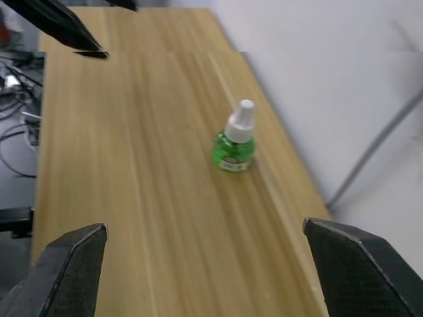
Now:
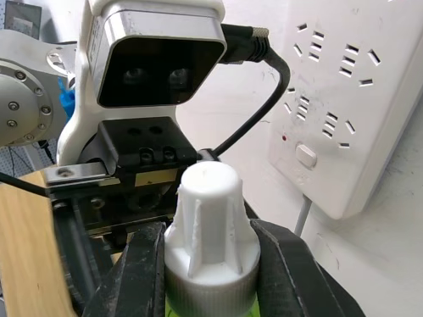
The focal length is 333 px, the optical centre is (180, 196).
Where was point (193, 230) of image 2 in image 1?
moved
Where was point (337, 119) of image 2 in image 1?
out of view
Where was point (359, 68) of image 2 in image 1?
out of view
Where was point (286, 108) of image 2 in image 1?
out of view
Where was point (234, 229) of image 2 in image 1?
moved
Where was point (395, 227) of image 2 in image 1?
out of view
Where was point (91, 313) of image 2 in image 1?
on the gripper
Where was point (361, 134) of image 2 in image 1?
out of view
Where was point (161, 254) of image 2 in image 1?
on the gripper
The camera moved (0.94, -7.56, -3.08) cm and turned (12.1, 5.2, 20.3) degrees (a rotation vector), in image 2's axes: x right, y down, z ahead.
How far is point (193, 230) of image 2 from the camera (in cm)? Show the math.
Same point in image 1: it moved, so can't triangulate
Depth by eye ≈ 7.8 cm
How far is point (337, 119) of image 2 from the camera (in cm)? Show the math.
Same point in image 1: out of view, so can't triangulate
Depth by eye ≈ 20.0 cm
